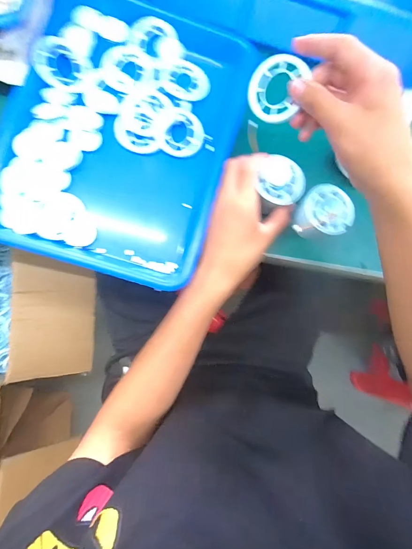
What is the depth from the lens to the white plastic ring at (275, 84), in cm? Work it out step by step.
Edge pixels: (290, 54), (264, 122)
Real size across the view ≈ 7.1 cm
Size in pixels = sqrt((290 - 264)^2 + (122 - 54)^2) = 73 px
Focal length ≈ 290 px
Distance from the camera = focal length * real size / size in pixels = 290 * 7.1 / 73 = 28.2 cm
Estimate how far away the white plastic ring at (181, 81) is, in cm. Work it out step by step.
Edge pixels: (159, 81), (209, 82)
Real size across the view ≈ 6.4 cm
Size in pixels = sqrt((209 - 159)^2 + (82 - 81)^2) = 50 px
Distance from the camera = focal length * real size / size in pixels = 290 * 6.4 / 50 = 37.1 cm
